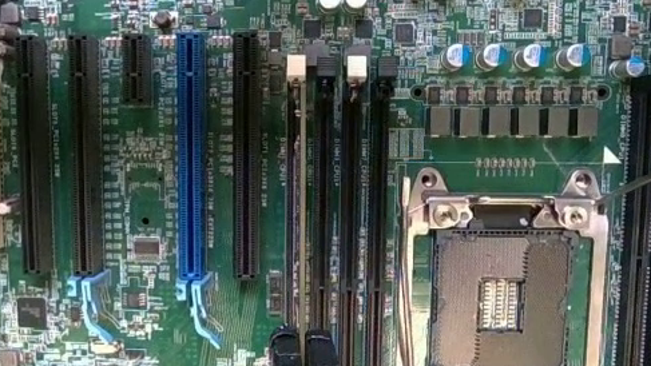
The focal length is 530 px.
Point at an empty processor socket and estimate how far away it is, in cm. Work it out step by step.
Pixel: (503, 298)
Opposite edges: (433, 302), (565, 307)
Span in pixels = √((565 - 433)² + (307 - 302)²) = 132 px
True span ≈ 4.9 cm
Depth = focal length × true span / span in pixels = 530 × 4.9 / 132 = 19.7 cm
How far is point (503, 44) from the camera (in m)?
0.190
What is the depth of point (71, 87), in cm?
19.6
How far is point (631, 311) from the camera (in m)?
0.189
